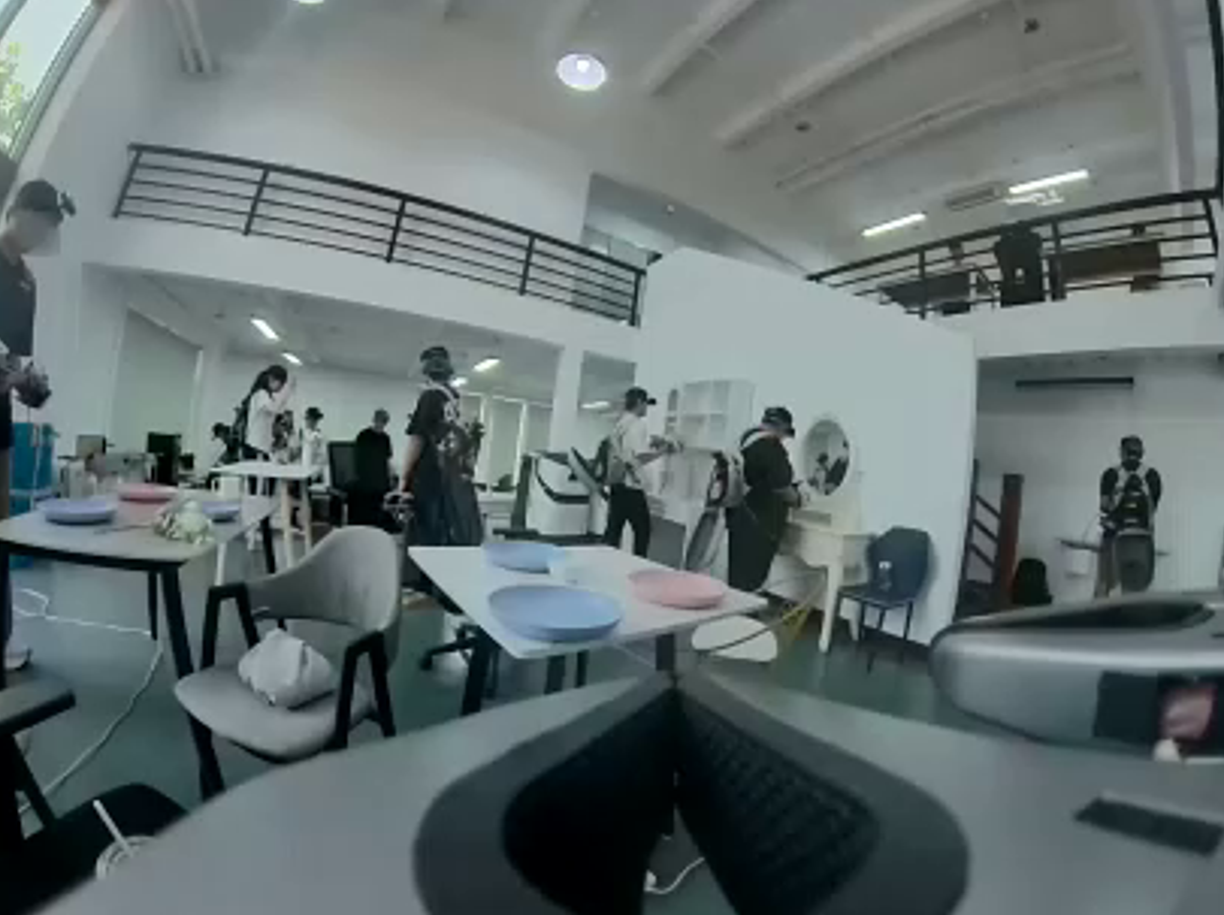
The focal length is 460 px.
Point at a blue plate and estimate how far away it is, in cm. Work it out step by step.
Position in the image: (557, 614)
Edge pixels: (492, 606), (618, 622)
Apparent size = sqrt((618 - 492)**2 + (622 - 606)**2) = 127 px
True size ~ 23.3 cm
Depth = focal length * true size / apparent size = 460 * 23.3 / 127 = 84.4 cm
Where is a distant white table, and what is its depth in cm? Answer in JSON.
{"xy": [488, 572], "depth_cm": 105.3}
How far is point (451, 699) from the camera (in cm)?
178.9
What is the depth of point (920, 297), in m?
4.192
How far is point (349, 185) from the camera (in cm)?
379.3
